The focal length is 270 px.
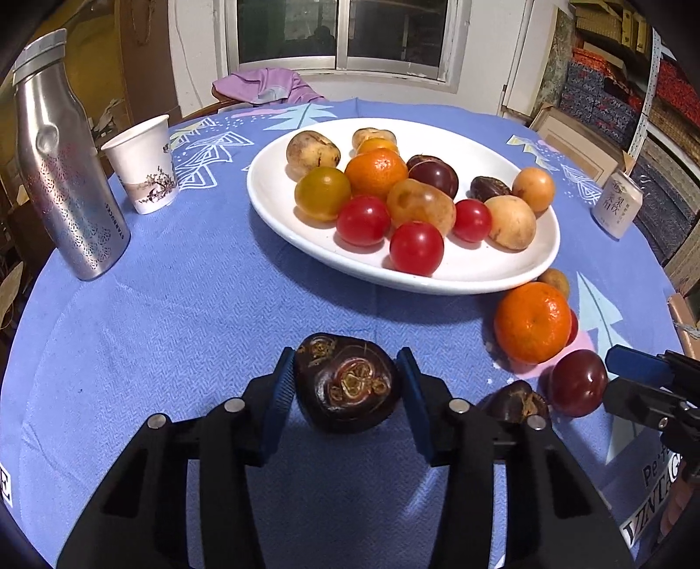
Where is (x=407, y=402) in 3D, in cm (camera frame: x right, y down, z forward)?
(2.4, 4.5, 9.7)

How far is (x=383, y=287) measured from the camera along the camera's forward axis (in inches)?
6.22

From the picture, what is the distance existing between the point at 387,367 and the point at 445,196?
106 mm

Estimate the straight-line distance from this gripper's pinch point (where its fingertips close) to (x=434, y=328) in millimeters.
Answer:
52

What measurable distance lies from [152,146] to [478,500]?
289 mm

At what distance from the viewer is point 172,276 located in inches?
6.22

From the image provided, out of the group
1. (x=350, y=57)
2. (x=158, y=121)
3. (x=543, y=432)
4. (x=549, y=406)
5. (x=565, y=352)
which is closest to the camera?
(x=543, y=432)

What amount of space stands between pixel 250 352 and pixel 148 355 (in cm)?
6.6

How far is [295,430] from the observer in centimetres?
10.8

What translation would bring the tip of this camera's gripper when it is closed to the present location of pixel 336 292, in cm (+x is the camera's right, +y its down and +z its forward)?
(-0.5, -3.2, 2.5)

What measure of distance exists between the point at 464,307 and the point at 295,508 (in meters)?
0.14

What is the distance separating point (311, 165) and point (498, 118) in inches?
21.91

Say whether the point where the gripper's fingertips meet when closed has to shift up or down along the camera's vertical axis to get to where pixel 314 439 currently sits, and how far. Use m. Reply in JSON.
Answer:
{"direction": "down", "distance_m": 0.032}

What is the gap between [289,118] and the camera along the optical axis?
0.34 m

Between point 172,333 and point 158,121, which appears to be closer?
point 172,333

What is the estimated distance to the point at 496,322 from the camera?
128 millimetres

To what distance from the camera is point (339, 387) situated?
0.319 ft

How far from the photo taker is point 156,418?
0.206 feet

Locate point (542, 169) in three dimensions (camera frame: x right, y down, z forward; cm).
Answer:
(32.4, -19.6, 32.3)

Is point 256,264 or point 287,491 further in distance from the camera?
point 256,264

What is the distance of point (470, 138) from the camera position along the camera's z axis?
353mm

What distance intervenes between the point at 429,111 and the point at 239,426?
0.56m

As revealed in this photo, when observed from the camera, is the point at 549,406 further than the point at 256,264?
No

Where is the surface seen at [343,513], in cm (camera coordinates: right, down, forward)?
(-0.1, 9.5, 8.4)

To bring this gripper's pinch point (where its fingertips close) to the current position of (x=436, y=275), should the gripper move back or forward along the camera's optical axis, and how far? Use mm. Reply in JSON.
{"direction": "forward", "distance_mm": 24}

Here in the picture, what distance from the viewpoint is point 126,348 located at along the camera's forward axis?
12.1 cm

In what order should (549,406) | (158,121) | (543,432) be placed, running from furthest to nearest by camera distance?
(158,121)
(549,406)
(543,432)
